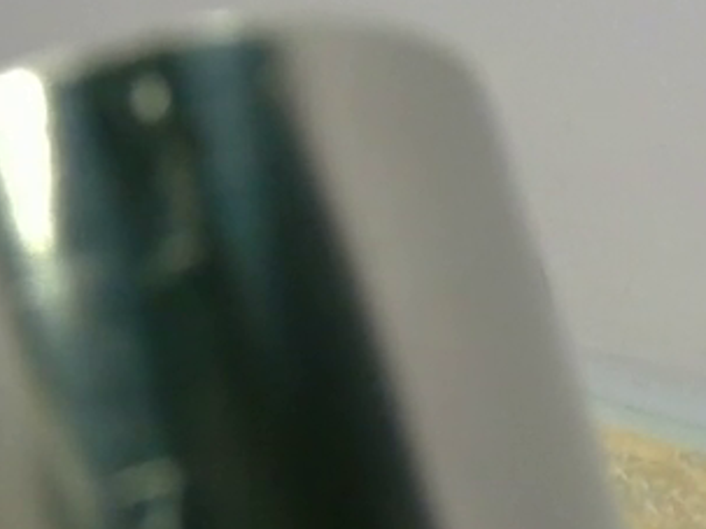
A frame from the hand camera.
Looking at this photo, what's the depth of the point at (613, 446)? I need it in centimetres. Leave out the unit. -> 54.4
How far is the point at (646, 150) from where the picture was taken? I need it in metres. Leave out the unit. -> 0.486
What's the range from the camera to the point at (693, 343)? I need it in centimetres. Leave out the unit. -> 54.2
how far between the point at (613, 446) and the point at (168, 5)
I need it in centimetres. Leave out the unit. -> 33.9
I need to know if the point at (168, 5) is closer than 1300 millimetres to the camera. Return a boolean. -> True
